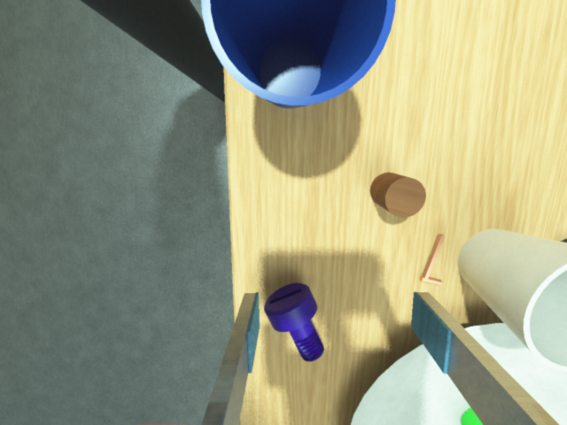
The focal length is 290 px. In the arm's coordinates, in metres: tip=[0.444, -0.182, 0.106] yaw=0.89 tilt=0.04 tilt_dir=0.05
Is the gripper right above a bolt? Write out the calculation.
Bolt: pixel (294, 314)
Where the gripper would land: (311, 236)
Gap right in the picture ~ -0.015 m
Gap up in the picture ~ -0.045 m
Picture right, in the arm's axes = (cos(yaw), sin(yaw)) = (cos(0.89), sin(0.89)) = (0.629, 0.777)
Picture up, in the arm's axes = (-sin(yaw), cos(yaw)) = (-0.777, 0.629)
Move = gap right * picture right + gap up * picture up = -0.015 * (0.629, 0.777) + (-0.045) * (-0.777, 0.629) = (0.026, -0.040) m
New position = tip + move = (0.444, -0.182) + (0.026, -0.040) = (0.470, -0.222) m
Distance to move = sqrt(0.026**2 + (-0.040)**2) = 0.048 m
Lined up (within 0.02 m)? 0.048 >= 0.02, so no
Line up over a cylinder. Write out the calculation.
Cylinder: pixel (398, 194)
Where the gripper would land: (311, 236)
Gap right in the picture ~ 0.052 m
Gap up in the picture ~ 0.038 m
Picture right, in the arm's axes = (cos(yaw), sin(yaw)) = (cos(0.89), sin(0.89)) = (0.629, 0.777)
Picture up, in the arm's axes = (-sin(yaw), cos(yaw)) = (-0.777, 0.629)
Move = gap right * picture right + gap up * picture up = 0.052 * (0.629, 0.777) + 0.038 * (-0.777, 0.629) = (0.003, 0.064) m
New position = tip + move = (0.444, -0.182) + (0.003, 0.064) = (0.447, -0.118) m
Distance to move = sqrt(0.003**2 + 0.064**2) = 0.064 m
Lined up before moving (within 0.02 m)? 0.064 >= 0.02, so no
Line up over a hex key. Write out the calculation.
Hex key: pixel (431, 262)
Where the gripper would land: (311, 236)
Gap right in the picture ~ 0.094 m
Gap up in the picture ~ -0.022 m
Picture right, in the arm's axes = (cos(yaw), sin(yaw)) = (cos(0.89), sin(0.89)) = (0.629, 0.777)
Picture up, in the arm's axes = (-sin(yaw), cos(yaw)) = (-0.777, 0.629)
Move = gap right * picture right + gap up * picture up = 0.094 * (0.629, 0.777) + (-0.022) * (-0.777, 0.629) = (0.076, 0.059) m
New position = tip + move = (0.444, -0.182) + (0.076, 0.059) = (0.520, -0.123) m
Distance to move = sqrt(0.076**2 + 0.059**2) = 0.096 m
Lined up before moving (within 0.02 m)? 0.096 >= 0.02, so no
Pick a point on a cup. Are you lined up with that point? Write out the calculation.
Cup: pixel (517, 286)
Where the gripper would land: (311, 236)
Gap right in the picture ~ 0.110 m
Gap up in the picture ~ -0.010 m
Picture right, in the arm's axes = (cos(yaw), sin(yaw)) = (cos(0.89), sin(0.89)) = (0.629, 0.777)
Picture up, in the arm's axes = (-sin(yaw), cos(yaw)) = (-0.777, 0.629)
Move = gap right * picture right + gap up * picture up = 0.110 * (0.629, 0.777) + (-0.010) * (-0.777, 0.629) = (0.077, 0.079) m
New position = tip + move = (0.444, -0.182) + (0.077, 0.079) = (0.521, -0.103) m
Distance to move = sqrt(0.077**2 + 0.079**2) = 0.110 m
Lined up (within 0.02 m)? 0.110 >= 0.02, so no
